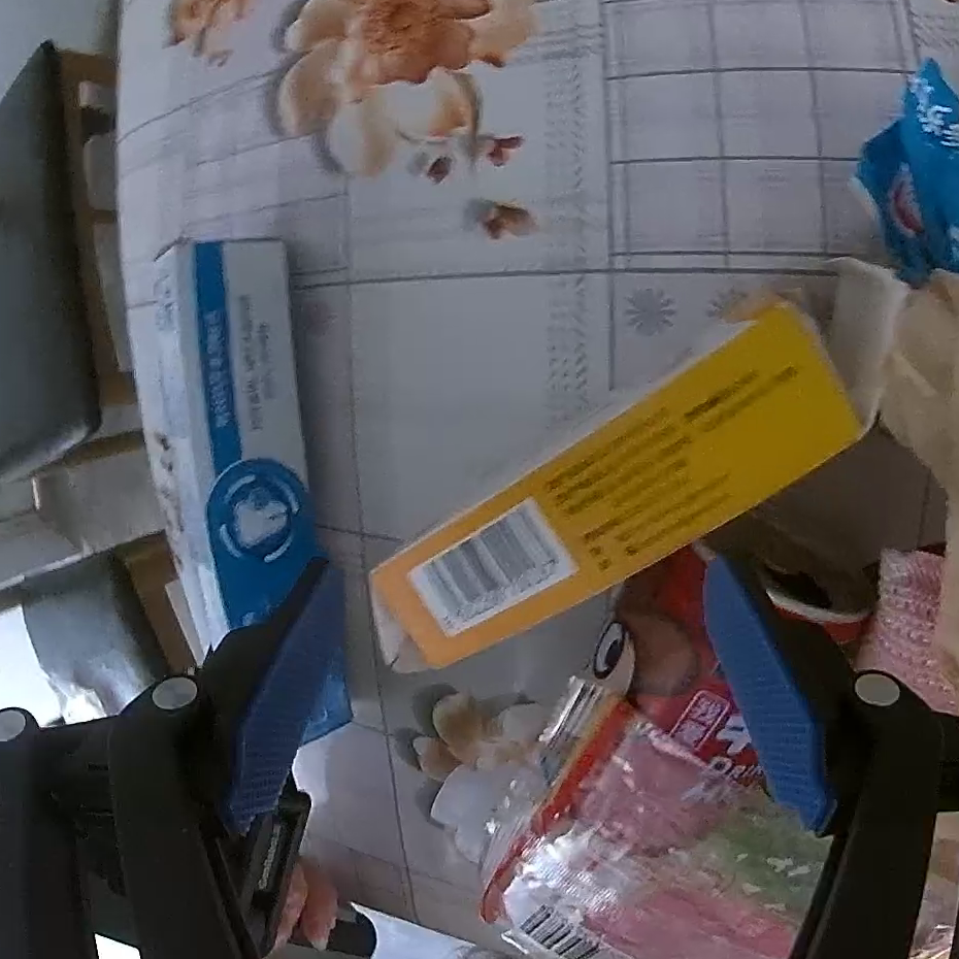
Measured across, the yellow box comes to 3.0 cm.
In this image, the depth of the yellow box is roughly 12.9 cm.
